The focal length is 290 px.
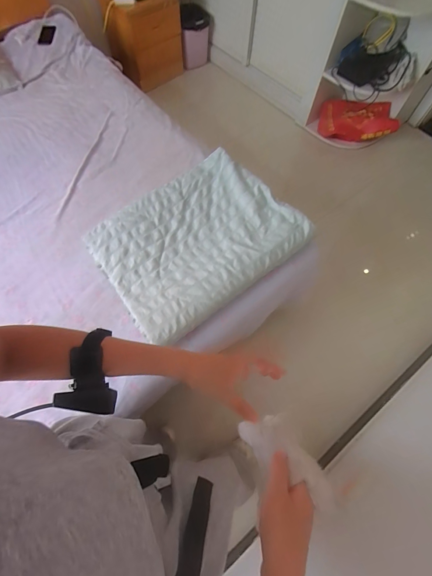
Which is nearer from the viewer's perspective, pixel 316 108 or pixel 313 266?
pixel 313 266

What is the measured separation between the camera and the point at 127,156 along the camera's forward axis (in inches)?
44.76

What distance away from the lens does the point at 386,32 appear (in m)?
1.40

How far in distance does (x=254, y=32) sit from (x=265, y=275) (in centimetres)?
168.2

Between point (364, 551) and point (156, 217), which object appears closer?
point (364, 551)

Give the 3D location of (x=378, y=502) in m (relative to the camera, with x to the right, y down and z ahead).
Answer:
(0.429, 0.568, 0.815)

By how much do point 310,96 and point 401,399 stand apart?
163.0 centimetres

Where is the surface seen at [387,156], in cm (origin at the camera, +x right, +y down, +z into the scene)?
(103.1, -79.9, 174.4)

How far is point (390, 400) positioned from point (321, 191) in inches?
51.99

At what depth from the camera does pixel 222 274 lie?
84.1cm

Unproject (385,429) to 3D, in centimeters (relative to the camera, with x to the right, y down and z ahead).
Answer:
(59.5, 49.3, 106.8)

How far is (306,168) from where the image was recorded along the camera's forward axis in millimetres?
1902

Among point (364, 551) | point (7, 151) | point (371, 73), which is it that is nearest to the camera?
point (364, 551)

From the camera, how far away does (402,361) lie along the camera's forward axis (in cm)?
142.8

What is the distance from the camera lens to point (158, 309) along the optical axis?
0.81 m

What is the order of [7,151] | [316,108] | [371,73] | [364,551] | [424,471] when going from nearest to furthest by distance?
[364,551] → [424,471] → [7,151] → [371,73] → [316,108]

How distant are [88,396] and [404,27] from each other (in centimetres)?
203.7

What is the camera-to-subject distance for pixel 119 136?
114.0cm

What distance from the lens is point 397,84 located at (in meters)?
1.49

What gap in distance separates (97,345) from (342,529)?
2.813ft

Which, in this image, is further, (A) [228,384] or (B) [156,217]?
(B) [156,217]

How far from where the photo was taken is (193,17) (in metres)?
1.50

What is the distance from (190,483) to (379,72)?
6.505 ft
